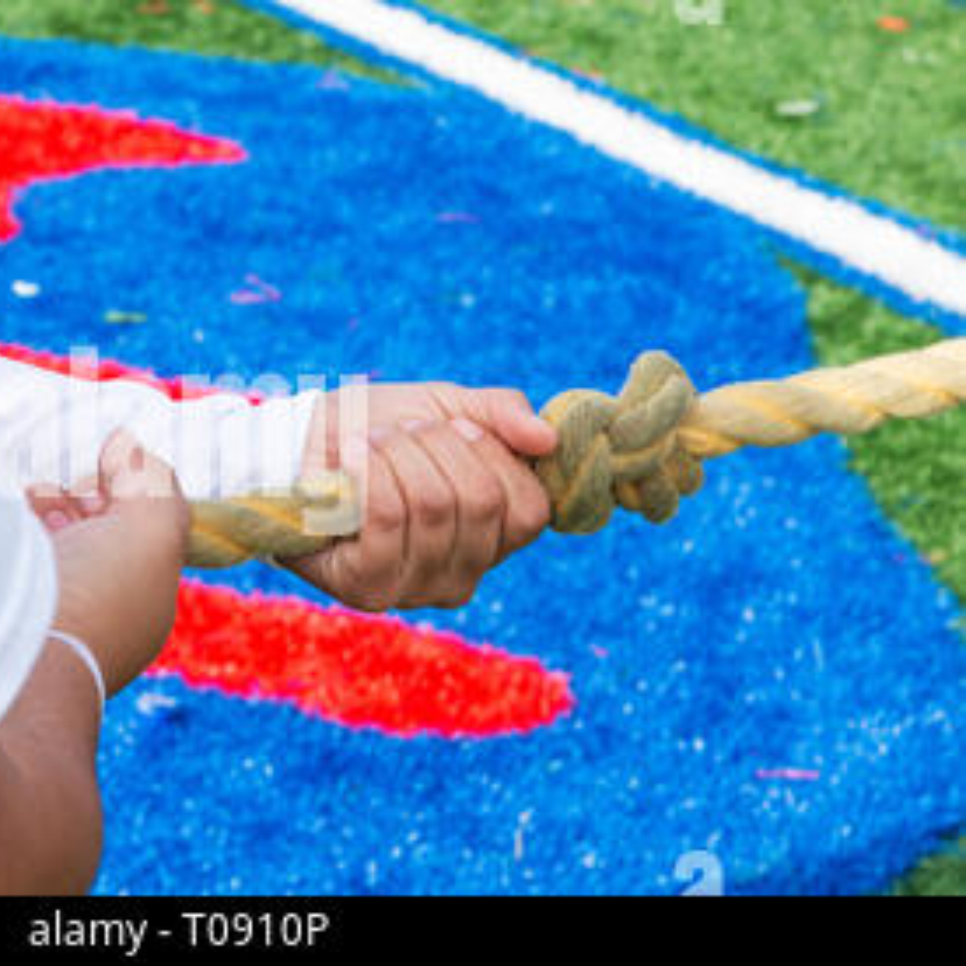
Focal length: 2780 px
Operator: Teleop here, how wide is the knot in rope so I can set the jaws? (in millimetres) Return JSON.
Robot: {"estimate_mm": 85}
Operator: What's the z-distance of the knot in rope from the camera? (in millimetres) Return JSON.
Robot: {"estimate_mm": 1178}
